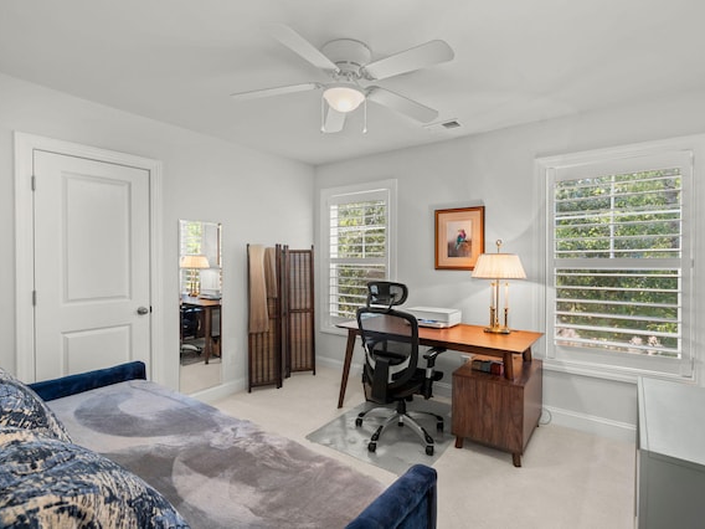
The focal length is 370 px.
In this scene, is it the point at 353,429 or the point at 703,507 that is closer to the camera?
the point at 703,507

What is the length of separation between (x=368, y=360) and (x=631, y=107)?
273 centimetres

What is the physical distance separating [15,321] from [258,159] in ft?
8.12

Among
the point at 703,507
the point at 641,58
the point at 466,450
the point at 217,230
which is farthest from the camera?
the point at 217,230

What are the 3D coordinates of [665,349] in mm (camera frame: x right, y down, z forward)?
(2231, 605, 2622)

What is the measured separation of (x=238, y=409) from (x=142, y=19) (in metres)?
2.96

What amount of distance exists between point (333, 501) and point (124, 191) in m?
2.87

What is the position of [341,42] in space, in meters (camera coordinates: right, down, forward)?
(-0.05, -1.15, 1.95)

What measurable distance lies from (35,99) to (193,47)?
132 centimetres

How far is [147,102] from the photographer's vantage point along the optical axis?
282 cm

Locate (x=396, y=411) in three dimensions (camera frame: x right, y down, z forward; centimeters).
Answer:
(36, 119, 302)

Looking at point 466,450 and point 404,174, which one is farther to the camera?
point 404,174

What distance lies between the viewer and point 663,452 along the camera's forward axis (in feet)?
3.74

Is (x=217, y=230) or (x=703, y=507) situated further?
(x=217, y=230)

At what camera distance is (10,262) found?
2.45 metres

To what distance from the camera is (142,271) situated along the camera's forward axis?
311 centimetres

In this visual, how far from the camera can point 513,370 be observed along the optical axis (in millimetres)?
2639

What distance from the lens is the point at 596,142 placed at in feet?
9.44

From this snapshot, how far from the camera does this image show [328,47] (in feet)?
6.56

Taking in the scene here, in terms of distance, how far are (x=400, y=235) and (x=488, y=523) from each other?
2632 mm

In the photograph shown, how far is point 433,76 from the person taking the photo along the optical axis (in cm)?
237

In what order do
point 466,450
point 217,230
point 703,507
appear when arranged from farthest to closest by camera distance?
1. point 217,230
2. point 466,450
3. point 703,507

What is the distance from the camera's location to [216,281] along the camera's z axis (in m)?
3.64
